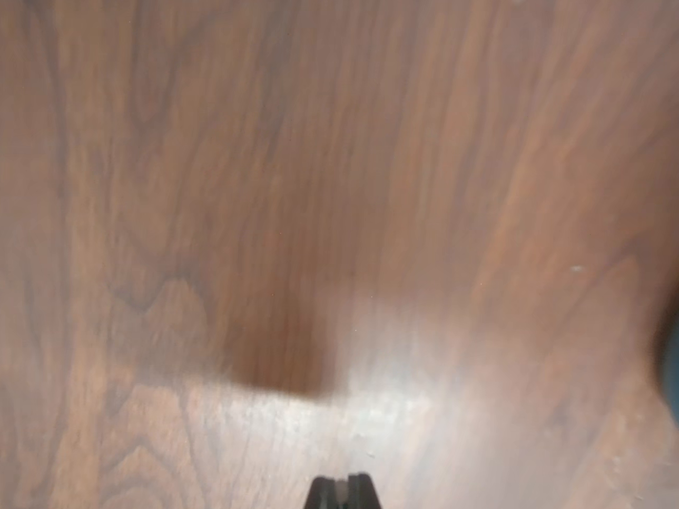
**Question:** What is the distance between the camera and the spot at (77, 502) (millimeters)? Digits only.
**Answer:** 117

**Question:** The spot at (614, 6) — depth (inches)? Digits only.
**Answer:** 3.8

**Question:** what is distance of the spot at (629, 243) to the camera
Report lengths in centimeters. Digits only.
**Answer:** 11.2

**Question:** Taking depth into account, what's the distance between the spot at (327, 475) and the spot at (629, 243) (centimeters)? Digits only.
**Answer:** 12.4

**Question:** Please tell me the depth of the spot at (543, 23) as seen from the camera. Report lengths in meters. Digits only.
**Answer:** 0.096

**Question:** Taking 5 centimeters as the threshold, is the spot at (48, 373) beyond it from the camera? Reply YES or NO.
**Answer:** YES

